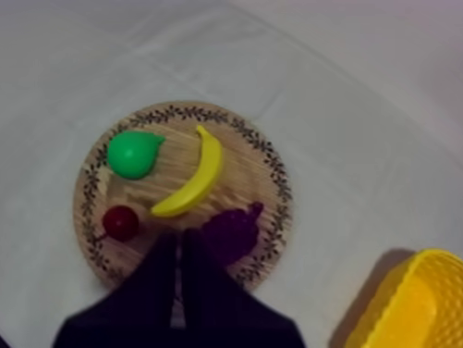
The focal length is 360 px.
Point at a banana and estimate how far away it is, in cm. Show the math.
Location: (181, 201)
Edge pixels: (172, 216), (215, 138)
Span in pixels = √((215 - 172)² + (216 - 138)²) = 89 px
Physical span ≈ 12.5 cm
Depth = focal length × physical span / span in pixels = 360 × 12.5 / 89 = 50.6 cm
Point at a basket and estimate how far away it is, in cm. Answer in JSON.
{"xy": [427, 311], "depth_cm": 44.1}
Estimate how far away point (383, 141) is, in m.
0.536
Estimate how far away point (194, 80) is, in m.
0.566
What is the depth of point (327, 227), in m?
0.489
